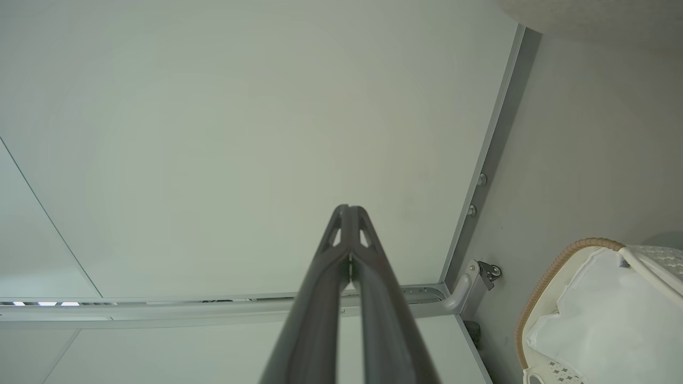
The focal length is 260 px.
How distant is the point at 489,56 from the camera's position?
56.2 centimetres

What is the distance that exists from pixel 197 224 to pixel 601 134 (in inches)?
35.92

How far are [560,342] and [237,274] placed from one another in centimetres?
79.5

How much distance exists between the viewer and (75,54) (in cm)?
48.5

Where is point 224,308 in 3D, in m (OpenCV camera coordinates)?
(-0.356, 0.357, 0.791)

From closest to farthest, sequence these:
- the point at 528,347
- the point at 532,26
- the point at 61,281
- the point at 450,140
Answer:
the point at 532,26 < the point at 528,347 < the point at 450,140 < the point at 61,281

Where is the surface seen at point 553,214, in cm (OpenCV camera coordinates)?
(45.6, 4.9, 54.9)

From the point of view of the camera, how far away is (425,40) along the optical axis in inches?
21.23

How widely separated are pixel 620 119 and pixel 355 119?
47.9 centimetres

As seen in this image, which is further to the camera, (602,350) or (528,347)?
(528,347)

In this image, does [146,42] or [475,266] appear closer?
[146,42]

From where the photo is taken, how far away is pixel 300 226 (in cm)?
75.4

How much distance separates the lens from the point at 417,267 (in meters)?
0.886

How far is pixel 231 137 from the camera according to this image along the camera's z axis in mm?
607

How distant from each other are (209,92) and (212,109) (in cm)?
3.7

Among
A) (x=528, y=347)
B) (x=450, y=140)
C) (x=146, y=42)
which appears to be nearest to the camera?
(x=528, y=347)

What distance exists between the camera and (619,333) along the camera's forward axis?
1.189 feet

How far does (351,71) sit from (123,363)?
905mm

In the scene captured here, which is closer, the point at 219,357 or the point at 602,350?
the point at 602,350

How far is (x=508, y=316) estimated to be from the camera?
687 mm

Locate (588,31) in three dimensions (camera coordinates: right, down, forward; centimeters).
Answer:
(22.1, -14.3, 22.0)

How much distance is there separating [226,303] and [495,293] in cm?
81.6

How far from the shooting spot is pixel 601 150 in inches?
17.49
